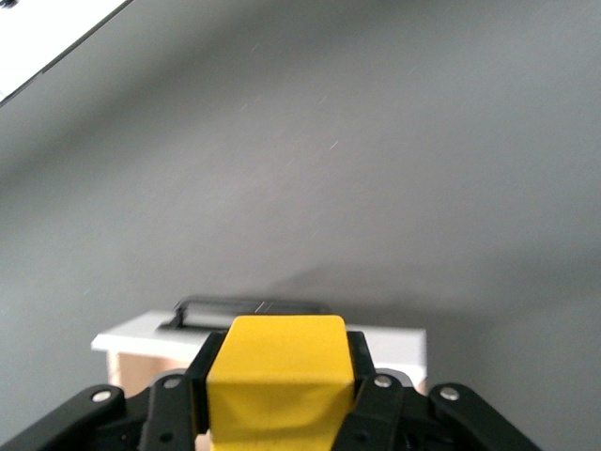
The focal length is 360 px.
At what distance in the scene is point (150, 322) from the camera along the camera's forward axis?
40.1 centimetres

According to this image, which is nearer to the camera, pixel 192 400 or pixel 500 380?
pixel 192 400

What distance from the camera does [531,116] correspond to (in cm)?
38.4

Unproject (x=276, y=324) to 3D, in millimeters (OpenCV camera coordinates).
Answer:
(-11, 40, 148)

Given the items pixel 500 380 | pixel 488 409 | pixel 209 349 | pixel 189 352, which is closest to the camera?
pixel 488 409

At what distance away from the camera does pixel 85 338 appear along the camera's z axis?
613mm

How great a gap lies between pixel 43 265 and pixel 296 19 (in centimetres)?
56.8

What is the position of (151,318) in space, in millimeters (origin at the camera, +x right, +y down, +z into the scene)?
(-173, 105, 414)

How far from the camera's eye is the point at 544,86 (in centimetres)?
37.7

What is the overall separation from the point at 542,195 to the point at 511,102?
4.18 inches

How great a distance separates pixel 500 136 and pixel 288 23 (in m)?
0.281

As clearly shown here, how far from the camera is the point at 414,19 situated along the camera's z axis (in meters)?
0.402

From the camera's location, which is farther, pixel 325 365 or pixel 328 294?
pixel 328 294

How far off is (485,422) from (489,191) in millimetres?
363

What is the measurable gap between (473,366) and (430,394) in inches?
15.33

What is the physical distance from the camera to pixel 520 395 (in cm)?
42.8

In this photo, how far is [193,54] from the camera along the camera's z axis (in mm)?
483

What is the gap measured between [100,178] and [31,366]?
1.292ft

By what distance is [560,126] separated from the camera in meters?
0.378

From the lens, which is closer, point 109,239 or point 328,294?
point 328,294

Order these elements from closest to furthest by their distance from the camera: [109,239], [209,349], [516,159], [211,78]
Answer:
[209,349], [516,159], [211,78], [109,239]

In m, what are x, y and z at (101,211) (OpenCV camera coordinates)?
(-0.314, -0.024, 0.564)

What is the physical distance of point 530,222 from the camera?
15.73 inches
